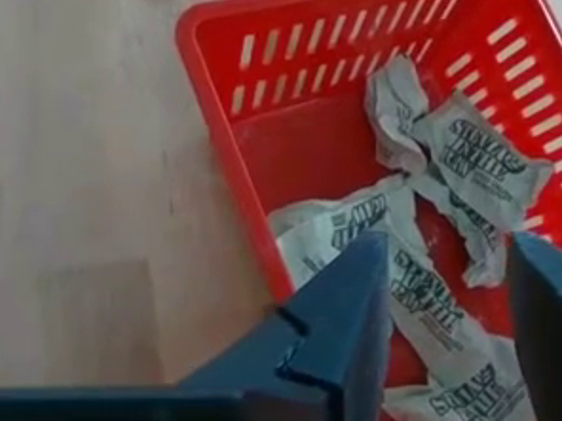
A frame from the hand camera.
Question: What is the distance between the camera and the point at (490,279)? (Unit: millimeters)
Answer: 201 millimeters.

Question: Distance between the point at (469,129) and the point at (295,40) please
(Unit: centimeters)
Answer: About 6.9 centimeters, straight-line.

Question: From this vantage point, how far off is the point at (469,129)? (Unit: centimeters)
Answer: I'd say 20.2 centimeters.

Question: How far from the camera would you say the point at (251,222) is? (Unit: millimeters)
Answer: Depth: 142 millimeters.

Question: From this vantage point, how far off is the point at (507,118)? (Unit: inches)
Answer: Roughly 7.7 inches from the viewpoint.

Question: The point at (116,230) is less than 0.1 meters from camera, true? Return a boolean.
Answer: false

